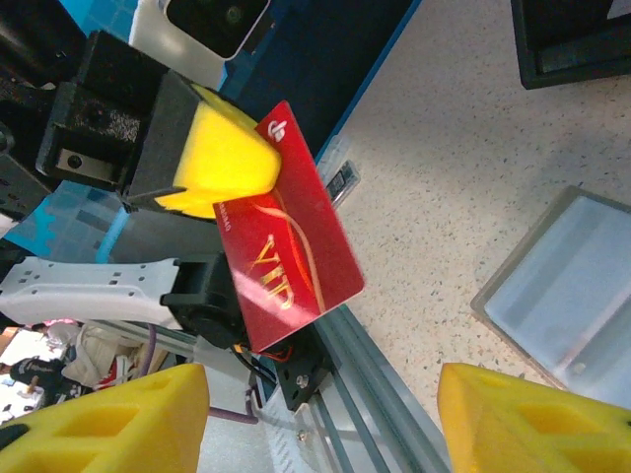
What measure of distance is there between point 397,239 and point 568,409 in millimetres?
324

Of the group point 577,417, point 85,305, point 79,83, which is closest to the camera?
point 577,417

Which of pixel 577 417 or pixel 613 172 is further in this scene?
pixel 613 172

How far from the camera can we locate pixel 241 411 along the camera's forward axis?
0.50 m

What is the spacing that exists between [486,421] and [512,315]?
0.648 feet

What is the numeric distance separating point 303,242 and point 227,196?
0.04 m

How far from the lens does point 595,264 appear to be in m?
0.21

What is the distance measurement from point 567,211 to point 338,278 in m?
0.19

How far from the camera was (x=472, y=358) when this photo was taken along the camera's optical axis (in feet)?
0.85

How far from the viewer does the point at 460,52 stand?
1.477 ft

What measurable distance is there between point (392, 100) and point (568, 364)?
434 millimetres

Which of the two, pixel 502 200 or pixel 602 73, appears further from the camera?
pixel 502 200

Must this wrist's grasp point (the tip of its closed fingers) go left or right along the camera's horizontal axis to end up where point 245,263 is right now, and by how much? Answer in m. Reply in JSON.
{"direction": "left", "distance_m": 0.030}

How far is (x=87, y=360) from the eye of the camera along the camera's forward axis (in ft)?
2.96

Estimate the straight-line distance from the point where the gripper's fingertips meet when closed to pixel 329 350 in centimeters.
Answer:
31.6

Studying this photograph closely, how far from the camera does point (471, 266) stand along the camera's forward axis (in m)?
0.30

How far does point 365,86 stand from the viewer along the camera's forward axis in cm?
68.8

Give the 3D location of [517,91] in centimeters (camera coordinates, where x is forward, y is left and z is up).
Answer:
(34.3, -18.0, 13.4)

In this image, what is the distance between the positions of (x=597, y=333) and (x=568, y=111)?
0.575 feet

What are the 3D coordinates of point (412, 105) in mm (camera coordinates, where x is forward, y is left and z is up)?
(491, -122, 172)

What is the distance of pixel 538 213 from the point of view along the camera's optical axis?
27.1cm

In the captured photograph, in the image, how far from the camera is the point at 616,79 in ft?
0.87

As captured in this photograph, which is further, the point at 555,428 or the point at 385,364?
the point at 385,364

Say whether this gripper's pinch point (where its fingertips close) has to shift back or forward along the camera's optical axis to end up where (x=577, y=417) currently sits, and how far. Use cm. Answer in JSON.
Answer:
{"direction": "back", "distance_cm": 2.7}

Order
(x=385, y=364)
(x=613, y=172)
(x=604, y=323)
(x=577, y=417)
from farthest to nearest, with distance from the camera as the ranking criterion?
1. (x=385, y=364)
2. (x=613, y=172)
3. (x=604, y=323)
4. (x=577, y=417)

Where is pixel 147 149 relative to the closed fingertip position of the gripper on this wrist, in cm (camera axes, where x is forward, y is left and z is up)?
(7.0, 7.3, 7.3)

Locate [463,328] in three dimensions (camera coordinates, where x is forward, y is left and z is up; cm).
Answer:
(27.6, -10.6, -6.3)
